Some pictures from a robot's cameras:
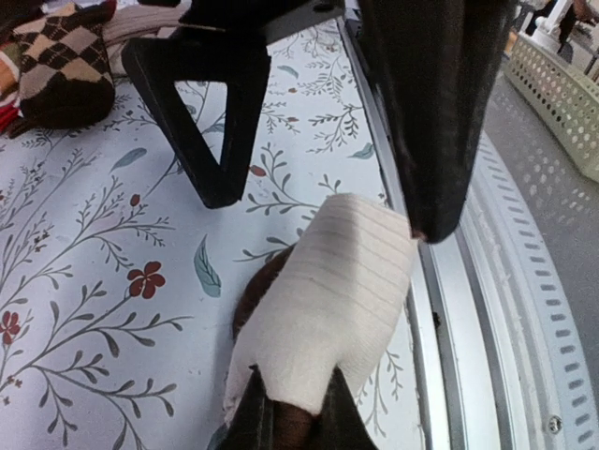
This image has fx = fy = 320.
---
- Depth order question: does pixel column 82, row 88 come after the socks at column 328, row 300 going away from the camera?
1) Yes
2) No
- 1)
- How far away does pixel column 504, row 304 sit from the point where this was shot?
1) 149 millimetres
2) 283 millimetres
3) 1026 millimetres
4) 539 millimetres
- 1)
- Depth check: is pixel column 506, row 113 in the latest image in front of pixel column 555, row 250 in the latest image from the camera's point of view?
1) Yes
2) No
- 2)
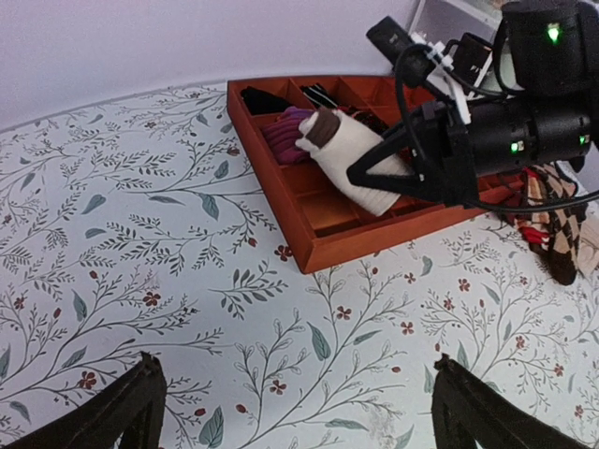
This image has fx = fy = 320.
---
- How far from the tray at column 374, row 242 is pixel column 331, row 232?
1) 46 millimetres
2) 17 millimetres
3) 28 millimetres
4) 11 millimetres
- 1)
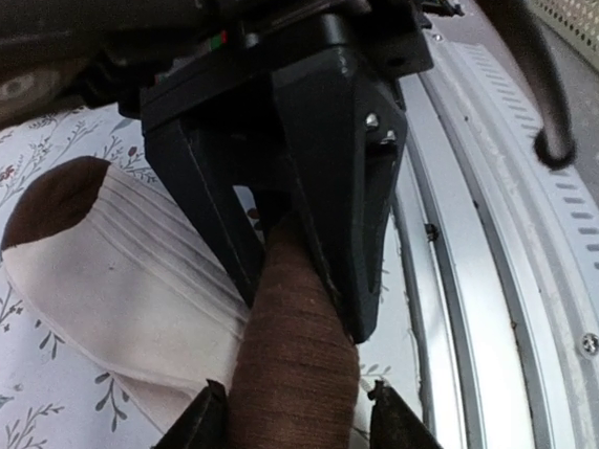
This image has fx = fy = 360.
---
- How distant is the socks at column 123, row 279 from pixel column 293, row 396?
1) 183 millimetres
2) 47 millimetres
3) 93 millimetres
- 3)
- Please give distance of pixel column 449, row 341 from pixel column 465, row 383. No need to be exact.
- 17 millimetres.
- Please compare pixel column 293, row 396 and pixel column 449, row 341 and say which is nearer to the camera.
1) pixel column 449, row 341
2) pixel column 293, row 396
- 2)
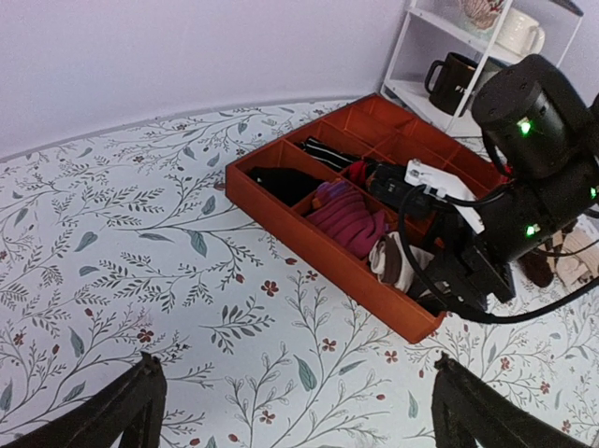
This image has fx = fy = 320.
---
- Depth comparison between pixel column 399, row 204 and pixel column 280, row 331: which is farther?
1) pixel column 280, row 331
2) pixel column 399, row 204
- 1)
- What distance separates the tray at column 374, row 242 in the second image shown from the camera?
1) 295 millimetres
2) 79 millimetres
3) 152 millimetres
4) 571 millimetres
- 1)
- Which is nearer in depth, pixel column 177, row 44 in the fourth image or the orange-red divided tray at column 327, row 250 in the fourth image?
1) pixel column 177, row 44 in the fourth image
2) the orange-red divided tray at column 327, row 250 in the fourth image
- 2)
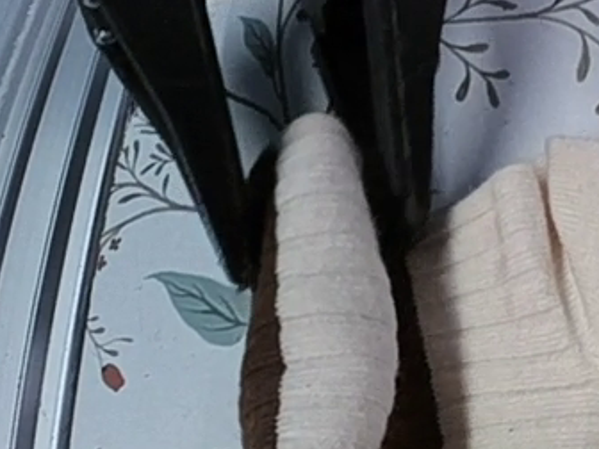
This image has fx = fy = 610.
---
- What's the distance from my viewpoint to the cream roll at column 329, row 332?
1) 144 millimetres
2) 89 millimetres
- 2)
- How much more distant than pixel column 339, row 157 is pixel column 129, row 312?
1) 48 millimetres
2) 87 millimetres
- 1)
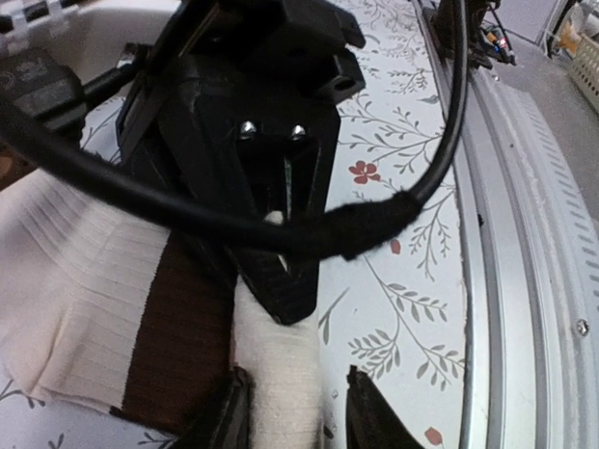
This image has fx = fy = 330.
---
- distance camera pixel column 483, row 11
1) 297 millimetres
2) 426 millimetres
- 1)
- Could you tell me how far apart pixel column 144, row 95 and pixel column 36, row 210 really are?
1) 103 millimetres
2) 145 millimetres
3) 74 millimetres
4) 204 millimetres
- 1)
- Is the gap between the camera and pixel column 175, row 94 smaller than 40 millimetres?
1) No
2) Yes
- 1)
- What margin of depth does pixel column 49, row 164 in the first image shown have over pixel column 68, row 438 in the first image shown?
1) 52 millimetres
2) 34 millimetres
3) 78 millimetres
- 3)
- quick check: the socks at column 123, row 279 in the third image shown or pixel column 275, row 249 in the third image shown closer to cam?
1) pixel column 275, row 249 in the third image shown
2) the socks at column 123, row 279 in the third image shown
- 1)
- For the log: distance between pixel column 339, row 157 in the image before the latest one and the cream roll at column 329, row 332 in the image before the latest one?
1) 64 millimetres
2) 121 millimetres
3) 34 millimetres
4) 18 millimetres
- 3)
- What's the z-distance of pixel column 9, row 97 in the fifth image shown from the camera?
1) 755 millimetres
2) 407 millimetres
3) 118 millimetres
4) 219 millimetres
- 4)
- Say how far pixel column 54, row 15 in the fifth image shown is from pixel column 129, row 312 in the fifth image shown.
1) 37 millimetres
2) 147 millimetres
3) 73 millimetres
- 2)
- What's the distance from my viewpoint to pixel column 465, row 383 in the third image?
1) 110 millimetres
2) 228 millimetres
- 1)
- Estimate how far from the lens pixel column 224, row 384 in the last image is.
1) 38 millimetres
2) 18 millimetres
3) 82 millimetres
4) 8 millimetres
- 3)
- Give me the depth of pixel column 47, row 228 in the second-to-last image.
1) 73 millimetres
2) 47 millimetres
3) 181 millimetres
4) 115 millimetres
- 3)
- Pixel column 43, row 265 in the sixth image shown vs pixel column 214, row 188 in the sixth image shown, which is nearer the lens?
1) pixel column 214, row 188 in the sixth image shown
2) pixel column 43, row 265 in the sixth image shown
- 1)
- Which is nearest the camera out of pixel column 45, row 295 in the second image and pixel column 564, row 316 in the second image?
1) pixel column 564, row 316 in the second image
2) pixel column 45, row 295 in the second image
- 2)
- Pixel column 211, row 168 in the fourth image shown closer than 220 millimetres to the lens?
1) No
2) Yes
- 1)
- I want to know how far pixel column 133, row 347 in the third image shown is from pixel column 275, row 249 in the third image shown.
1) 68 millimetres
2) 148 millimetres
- 1)
